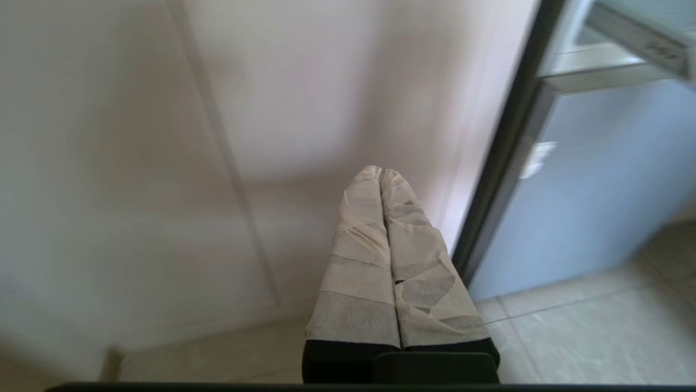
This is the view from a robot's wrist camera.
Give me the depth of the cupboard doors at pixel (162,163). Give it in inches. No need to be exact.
24 inches
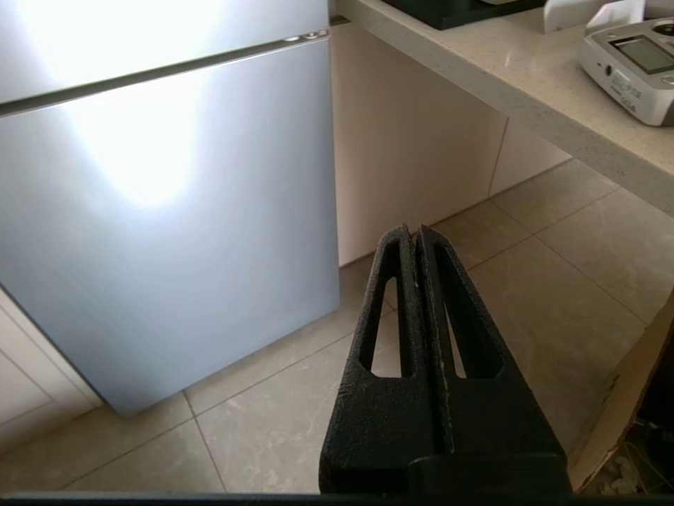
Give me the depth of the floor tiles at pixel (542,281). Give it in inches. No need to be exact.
53 inches
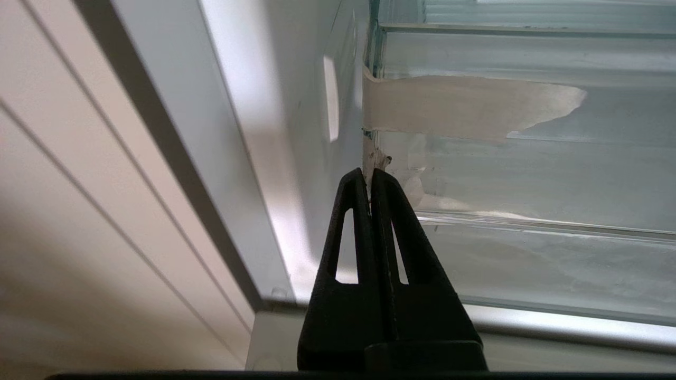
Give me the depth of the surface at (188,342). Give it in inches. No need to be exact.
18 inches
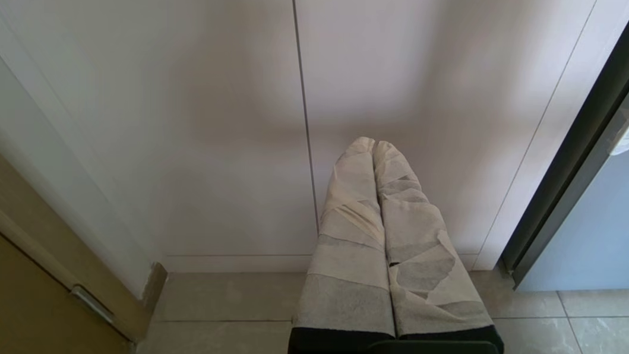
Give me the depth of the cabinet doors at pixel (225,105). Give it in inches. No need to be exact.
28 inches
